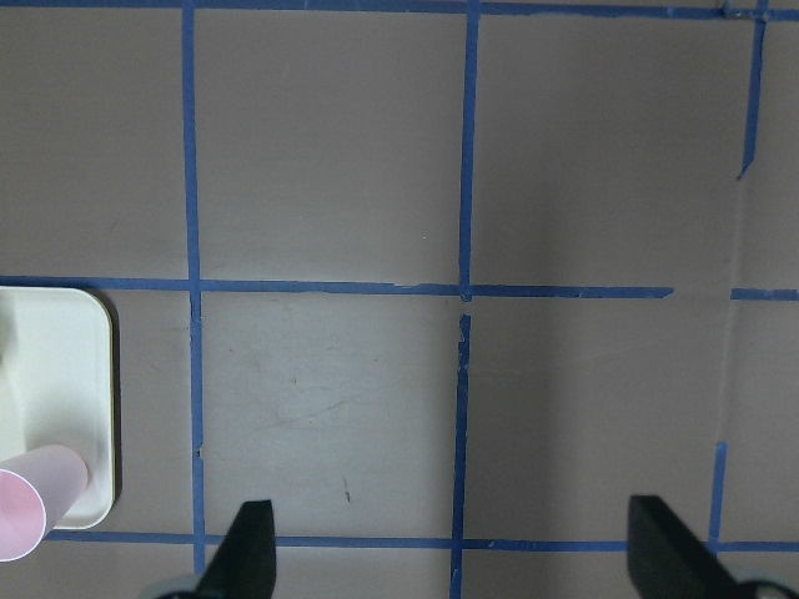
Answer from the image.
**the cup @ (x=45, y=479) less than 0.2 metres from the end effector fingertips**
No

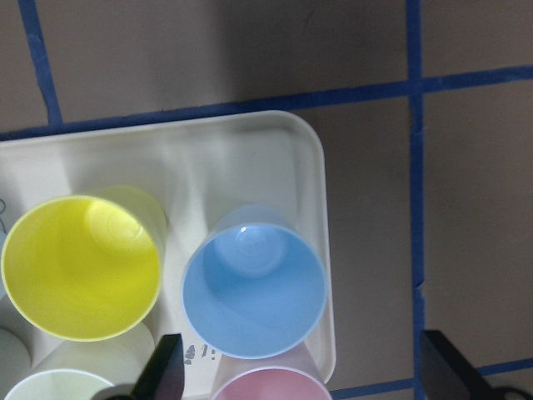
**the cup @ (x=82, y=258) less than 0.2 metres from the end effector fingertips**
Yes

